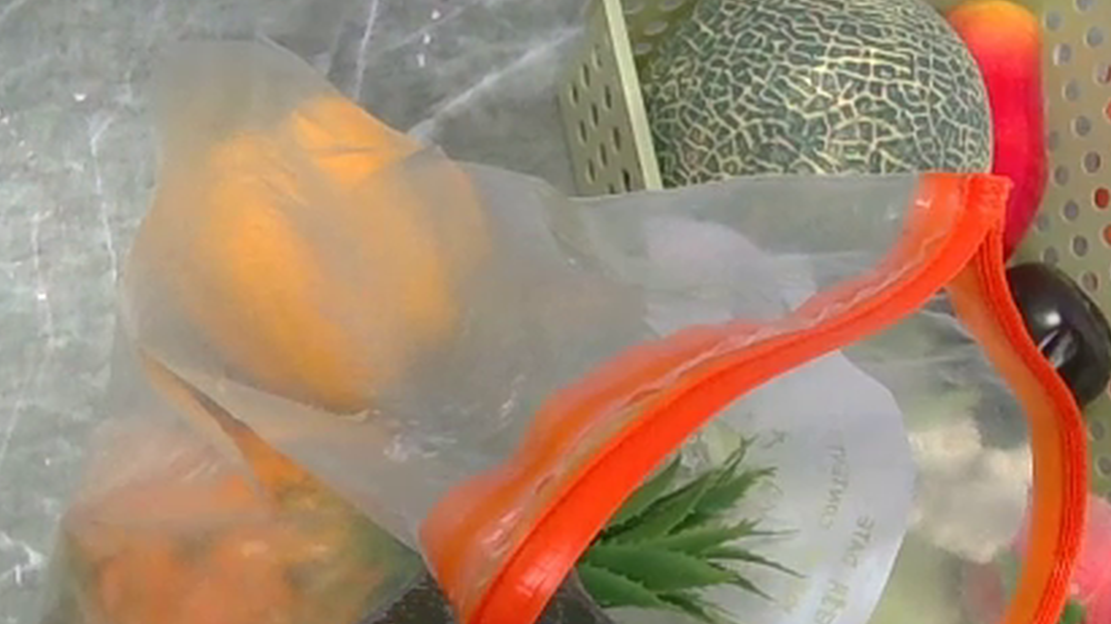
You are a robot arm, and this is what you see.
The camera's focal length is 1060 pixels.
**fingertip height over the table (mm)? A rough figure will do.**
The tips are 228 mm up.

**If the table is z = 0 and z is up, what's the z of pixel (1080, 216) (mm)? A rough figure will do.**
Its height is 43 mm.

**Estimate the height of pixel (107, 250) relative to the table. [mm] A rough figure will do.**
Its height is 0 mm.

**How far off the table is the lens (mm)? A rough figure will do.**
The camera is at 372 mm.

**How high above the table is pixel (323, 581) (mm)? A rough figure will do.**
Its height is 110 mm.

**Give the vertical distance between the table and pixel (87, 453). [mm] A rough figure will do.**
It's 0 mm up.

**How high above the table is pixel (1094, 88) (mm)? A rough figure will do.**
Its height is 65 mm.

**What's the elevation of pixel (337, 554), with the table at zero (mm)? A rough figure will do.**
It's 110 mm up.

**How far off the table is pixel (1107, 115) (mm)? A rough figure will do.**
It's 67 mm up.

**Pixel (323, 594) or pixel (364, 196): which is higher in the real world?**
Pixel (323, 594) is higher.

